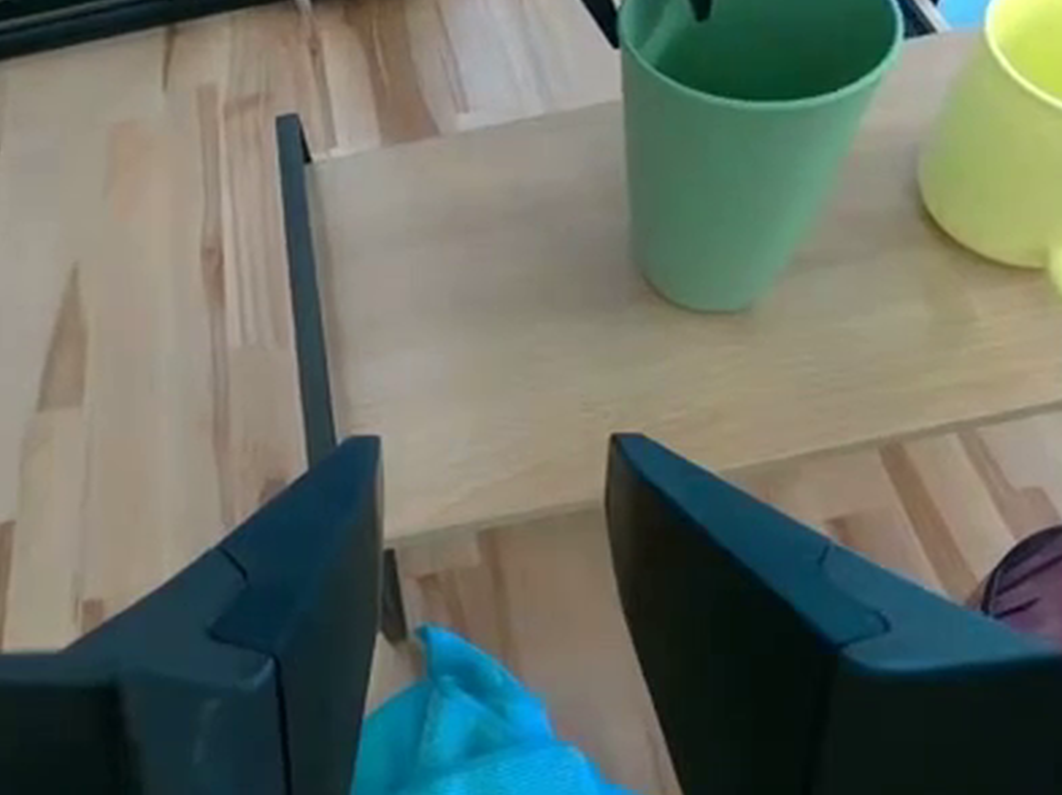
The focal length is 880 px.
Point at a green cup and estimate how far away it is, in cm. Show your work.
Location: (725, 141)
Opposite edges: (625, 127), (857, 127)
Size in the image = 857 - 625 = 232 px
Real size ≈ 7.5 cm
Distance from the camera = focal length × real size / size in the image = 880 × 7.5 / 232 = 28.4 cm
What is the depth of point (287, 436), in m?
0.53
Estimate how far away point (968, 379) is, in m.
0.34
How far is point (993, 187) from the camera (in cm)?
33.0
